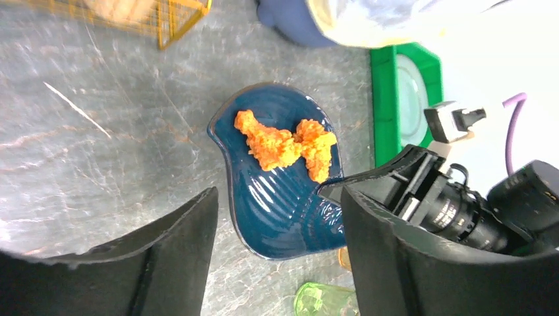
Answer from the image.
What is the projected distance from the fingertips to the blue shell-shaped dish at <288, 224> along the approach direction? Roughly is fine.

Something like 2 in.

